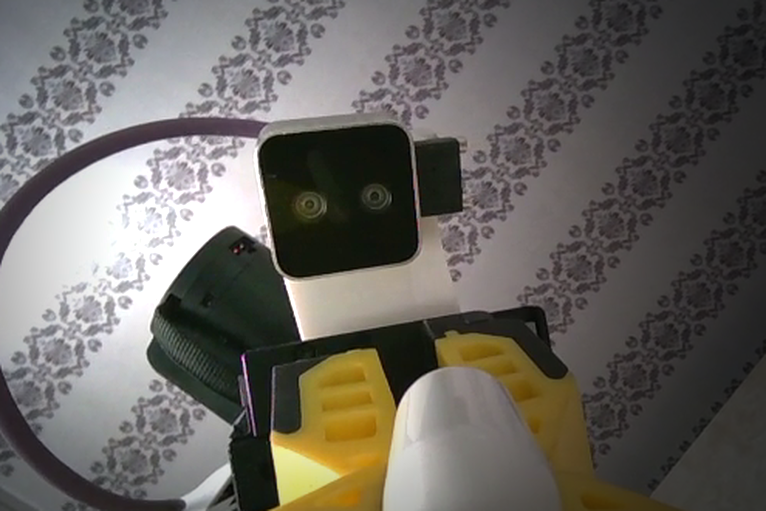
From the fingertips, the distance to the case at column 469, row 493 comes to 31mm.
